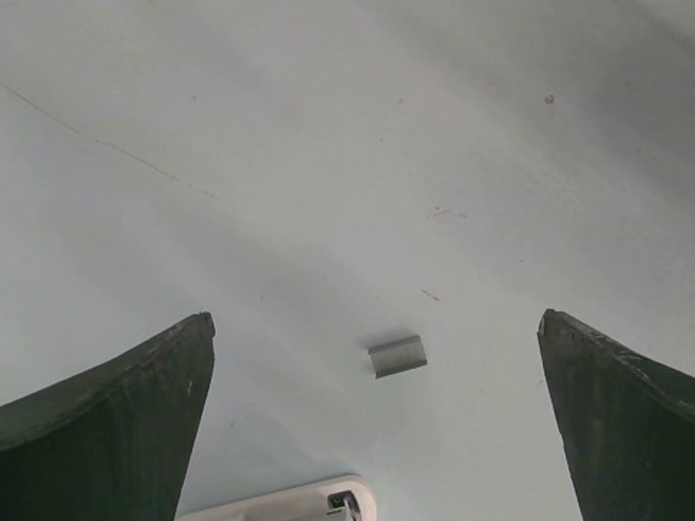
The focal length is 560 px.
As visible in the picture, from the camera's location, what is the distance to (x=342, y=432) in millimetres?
277

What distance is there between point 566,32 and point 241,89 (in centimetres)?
15.0

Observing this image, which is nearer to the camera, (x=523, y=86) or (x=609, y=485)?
(x=609, y=485)

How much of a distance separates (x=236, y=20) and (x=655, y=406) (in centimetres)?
24.0

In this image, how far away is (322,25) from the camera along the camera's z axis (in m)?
0.25

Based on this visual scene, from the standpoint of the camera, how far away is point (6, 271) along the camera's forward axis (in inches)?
11.36

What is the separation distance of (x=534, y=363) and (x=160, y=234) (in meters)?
0.19

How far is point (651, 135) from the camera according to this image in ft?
0.79

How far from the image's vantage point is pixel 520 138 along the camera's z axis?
24.8 centimetres

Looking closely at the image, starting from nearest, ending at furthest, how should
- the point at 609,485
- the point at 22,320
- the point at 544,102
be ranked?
the point at 609,485, the point at 544,102, the point at 22,320

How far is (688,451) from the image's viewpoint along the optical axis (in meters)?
0.07

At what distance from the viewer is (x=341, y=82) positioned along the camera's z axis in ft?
0.84

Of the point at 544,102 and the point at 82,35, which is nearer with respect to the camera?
the point at 544,102

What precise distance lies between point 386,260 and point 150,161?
0.12 meters

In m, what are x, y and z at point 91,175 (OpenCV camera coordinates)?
(-0.124, -0.041, 0.277)

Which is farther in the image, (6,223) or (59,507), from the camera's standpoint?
(6,223)

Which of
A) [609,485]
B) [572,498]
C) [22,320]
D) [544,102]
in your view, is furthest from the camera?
[22,320]

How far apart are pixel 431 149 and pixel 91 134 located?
0.16 meters

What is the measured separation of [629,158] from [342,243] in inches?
5.37

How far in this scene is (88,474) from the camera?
9.0 centimetres

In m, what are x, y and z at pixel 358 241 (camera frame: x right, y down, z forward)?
(0.005, -0.009, 0.264)

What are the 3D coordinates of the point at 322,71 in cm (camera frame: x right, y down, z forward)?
(-1.1, -8.7, 25.6)

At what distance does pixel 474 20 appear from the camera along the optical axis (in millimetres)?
244
